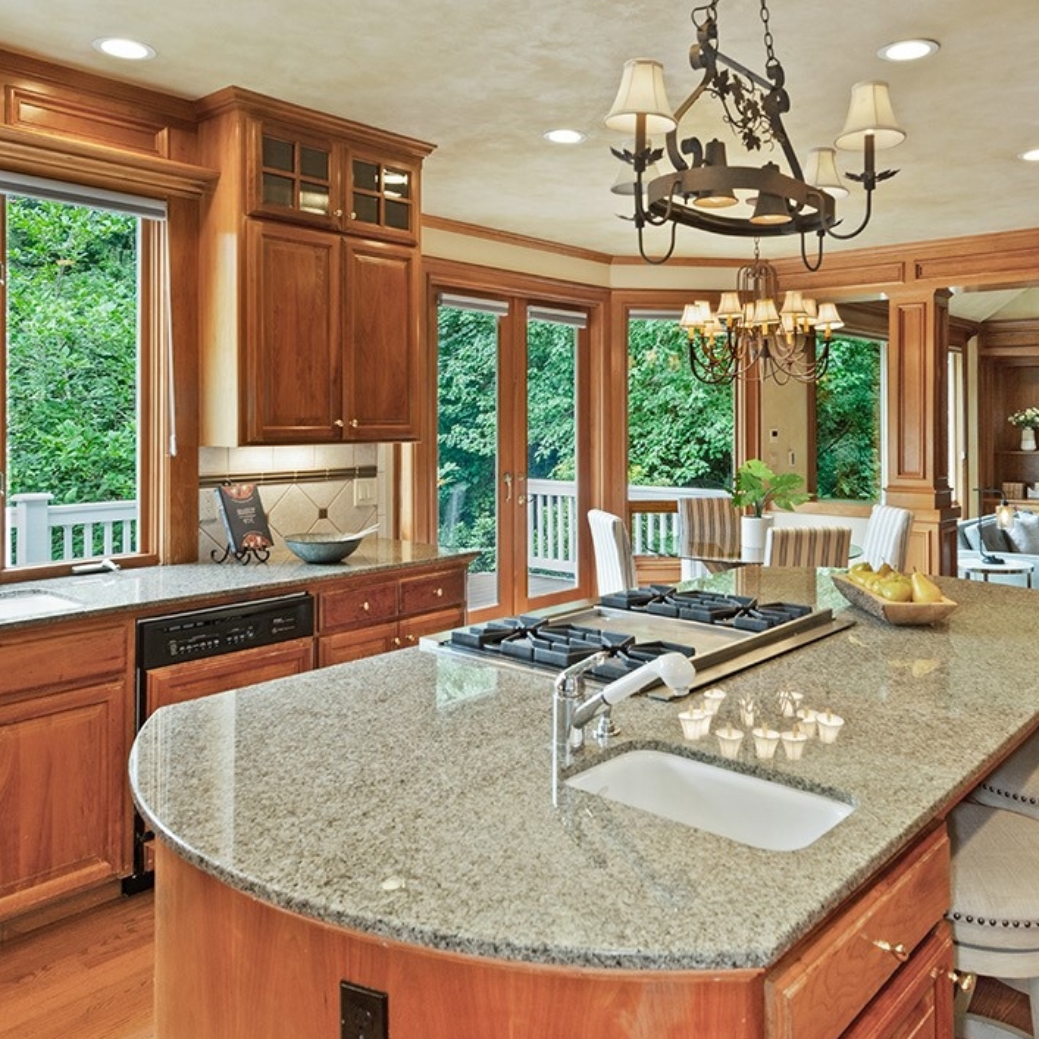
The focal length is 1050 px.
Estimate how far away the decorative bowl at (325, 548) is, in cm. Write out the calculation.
Edge pixels: (284, 540), (366, 535)
Real span: about 30.2 cm
Span in the image = sqrt((366 - 284)^2 + (540 - 535)^2) = 82 px
Depth = focal length * real span / span in the image = 1050 * 30.2 / 82 = 386.7 cm
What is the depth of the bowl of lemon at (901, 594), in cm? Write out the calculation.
Edge pixels: (830, 578), (956, 607)
Real span: about 35.8 cm
Span in the image = sqrt((956 - 830)^2 + (607 - 578)^2) = 129 px
Depth = focal length * real span / span in the image = 1050 * 35.8 / 129 = 291.4 cm
